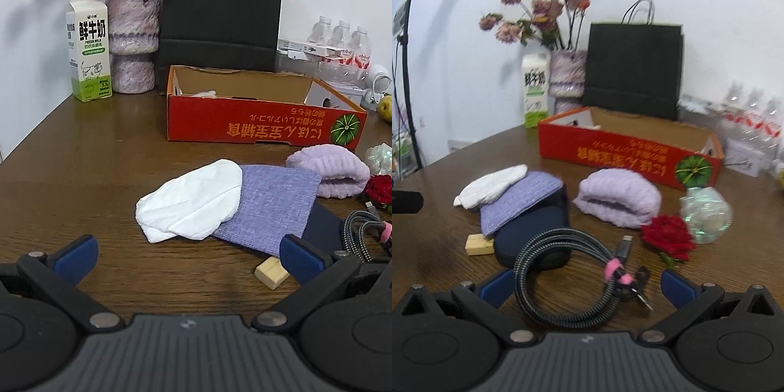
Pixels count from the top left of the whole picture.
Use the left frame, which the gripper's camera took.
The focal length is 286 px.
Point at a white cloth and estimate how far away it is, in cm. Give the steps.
Pixel: (191, 205)
Opposite edges: (141, 229), (241, 186)
Apparent span = sqrt((241 - 141)^2 + (229 - 186)^2) = 109 px
Physical span: about 10.3 cm
Distance from the camera = focal length * physical span / apparent span = 286 * 10.3 / 109 = 27.0 cm
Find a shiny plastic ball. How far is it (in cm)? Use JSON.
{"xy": [384, 161], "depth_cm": 32.4}
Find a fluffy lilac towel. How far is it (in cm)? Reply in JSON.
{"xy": [330, 172], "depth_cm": 29.4}
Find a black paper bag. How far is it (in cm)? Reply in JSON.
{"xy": [221, 11], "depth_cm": 54.1}
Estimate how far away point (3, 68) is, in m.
0.683
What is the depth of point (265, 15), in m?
0.536
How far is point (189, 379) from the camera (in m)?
0.042
